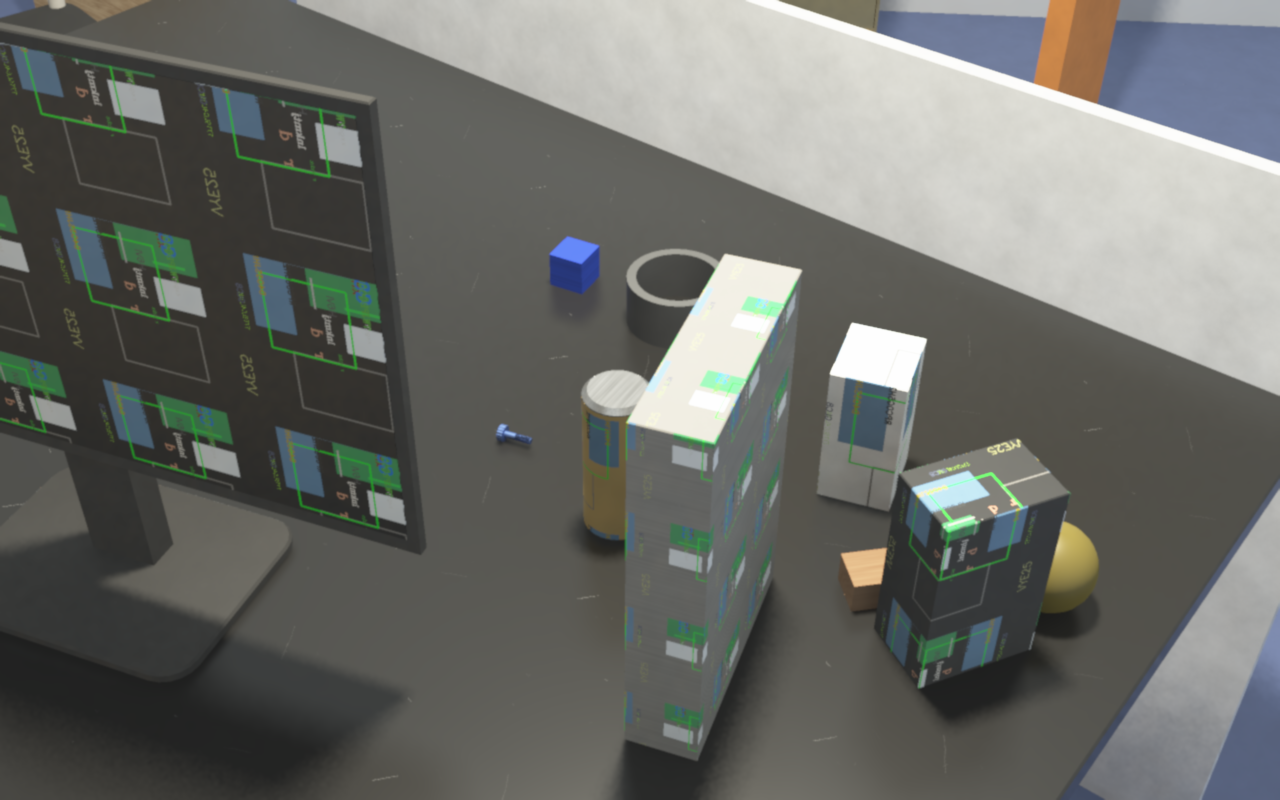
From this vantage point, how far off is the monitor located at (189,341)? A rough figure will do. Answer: about 94 cm
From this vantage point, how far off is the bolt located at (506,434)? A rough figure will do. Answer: about 125 cm
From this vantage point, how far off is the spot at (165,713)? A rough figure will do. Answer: about 103 cm
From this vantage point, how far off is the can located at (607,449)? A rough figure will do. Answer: about 110 cm
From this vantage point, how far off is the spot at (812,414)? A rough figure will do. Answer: about 129 cm
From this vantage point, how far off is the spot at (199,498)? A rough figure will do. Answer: about 118 cm
